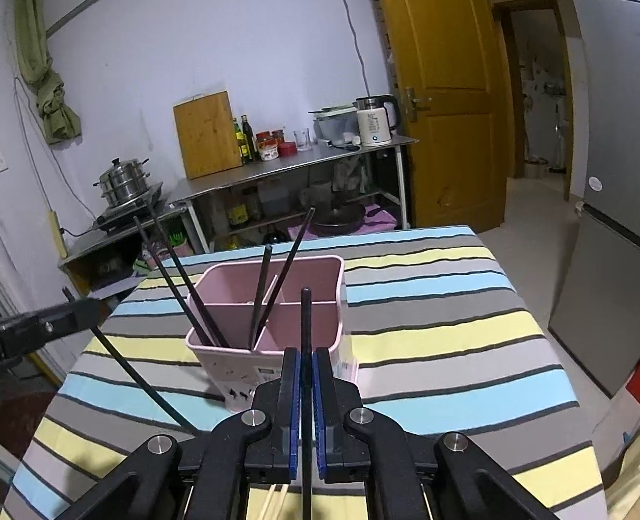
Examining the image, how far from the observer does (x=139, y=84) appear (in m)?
1.239

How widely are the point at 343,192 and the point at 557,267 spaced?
1.422m

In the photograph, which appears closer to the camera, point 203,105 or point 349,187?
point 203,105

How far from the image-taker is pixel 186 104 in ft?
4.473

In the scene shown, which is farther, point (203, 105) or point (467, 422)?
point (203, 105)

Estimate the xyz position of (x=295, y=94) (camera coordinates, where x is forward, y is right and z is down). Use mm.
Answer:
(1524, -127, -941)

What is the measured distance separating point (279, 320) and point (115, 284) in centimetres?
140.1

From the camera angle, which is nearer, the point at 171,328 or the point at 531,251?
the point at 171,328

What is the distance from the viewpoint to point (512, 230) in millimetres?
1871

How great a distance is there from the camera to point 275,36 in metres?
1.337

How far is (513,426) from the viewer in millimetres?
214

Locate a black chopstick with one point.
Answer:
(305, 316)

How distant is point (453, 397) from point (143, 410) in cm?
37.4

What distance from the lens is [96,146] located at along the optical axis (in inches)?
50.70

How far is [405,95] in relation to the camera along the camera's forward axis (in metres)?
1.343

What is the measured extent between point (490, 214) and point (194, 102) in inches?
78.60

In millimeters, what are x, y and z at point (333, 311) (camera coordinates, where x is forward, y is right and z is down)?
(254, 12, 44)

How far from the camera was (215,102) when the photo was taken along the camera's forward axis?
1.384 meters

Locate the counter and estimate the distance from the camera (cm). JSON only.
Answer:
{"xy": [428, 340], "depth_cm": 34.0}
